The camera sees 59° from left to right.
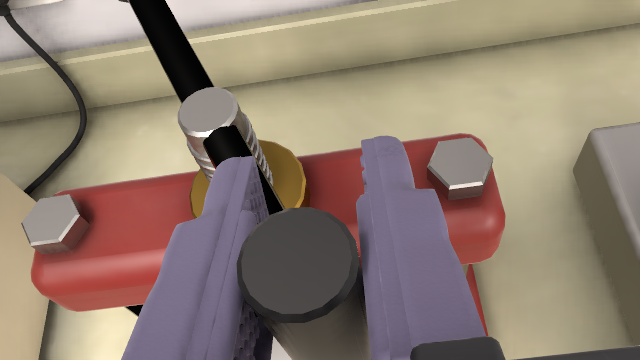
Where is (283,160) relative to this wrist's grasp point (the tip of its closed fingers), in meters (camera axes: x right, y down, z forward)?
(-0.015, -0.012, 0.096)

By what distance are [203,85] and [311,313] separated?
0.131m

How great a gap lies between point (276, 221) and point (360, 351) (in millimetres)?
40

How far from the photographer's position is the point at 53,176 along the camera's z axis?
0.545 meters

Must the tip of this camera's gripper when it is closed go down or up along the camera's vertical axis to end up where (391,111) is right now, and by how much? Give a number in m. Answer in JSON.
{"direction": "up", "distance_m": 0.067}

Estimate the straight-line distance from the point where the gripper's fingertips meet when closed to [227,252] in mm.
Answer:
47

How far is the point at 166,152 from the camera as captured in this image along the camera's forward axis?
21.27 inches

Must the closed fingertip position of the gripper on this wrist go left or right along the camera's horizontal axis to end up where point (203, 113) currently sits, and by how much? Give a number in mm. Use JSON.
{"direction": "left", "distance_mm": 39}

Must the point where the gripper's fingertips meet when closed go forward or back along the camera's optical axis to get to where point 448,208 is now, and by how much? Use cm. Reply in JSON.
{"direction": "forward", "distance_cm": 8.9}

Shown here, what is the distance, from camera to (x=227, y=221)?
121 millimetres

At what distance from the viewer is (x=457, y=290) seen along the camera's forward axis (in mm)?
90

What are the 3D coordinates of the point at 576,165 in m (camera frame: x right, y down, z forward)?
(0.201, -0.011, 0.444)

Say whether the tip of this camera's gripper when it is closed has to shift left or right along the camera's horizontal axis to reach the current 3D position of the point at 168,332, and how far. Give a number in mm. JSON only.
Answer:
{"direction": "left", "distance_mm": 23}

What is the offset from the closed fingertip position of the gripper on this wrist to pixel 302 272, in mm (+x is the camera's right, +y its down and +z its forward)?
(-2, 13, -56)

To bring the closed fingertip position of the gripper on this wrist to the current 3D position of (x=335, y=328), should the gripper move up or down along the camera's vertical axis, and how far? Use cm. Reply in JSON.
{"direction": "down", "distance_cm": 2.3}

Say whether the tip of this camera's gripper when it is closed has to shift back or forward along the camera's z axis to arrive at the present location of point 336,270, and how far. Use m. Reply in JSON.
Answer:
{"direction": "back", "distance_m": 0.057}

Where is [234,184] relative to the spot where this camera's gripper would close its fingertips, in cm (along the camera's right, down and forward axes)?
(-1.9, -0.2, -1.9)

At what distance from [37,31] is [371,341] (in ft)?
1.713

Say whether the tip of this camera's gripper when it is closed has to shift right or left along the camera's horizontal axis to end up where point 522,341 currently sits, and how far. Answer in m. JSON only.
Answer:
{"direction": "right", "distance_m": 0.146}

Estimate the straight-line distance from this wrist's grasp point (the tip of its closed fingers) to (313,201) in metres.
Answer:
0.101
